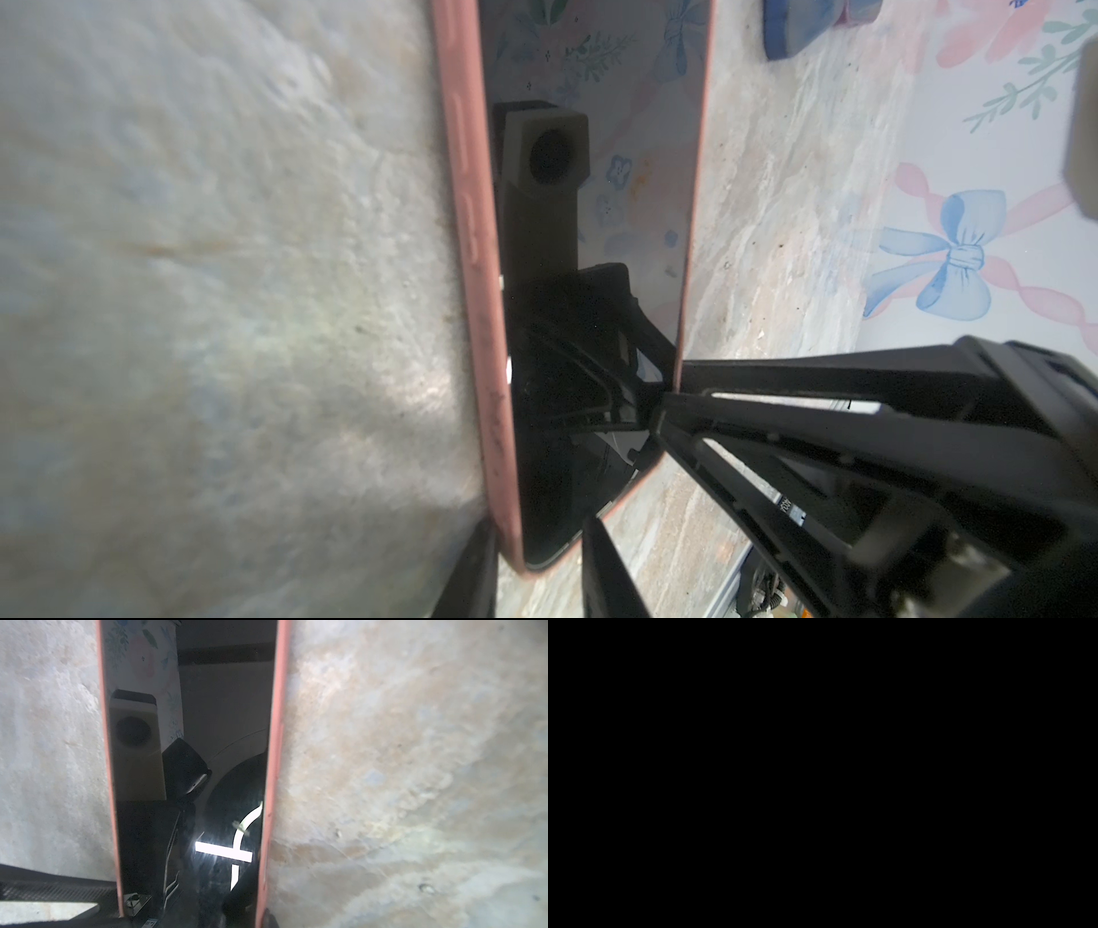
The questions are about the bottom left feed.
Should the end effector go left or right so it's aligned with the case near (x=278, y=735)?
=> Right.
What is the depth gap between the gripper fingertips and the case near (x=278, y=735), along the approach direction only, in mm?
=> About 23 mm.
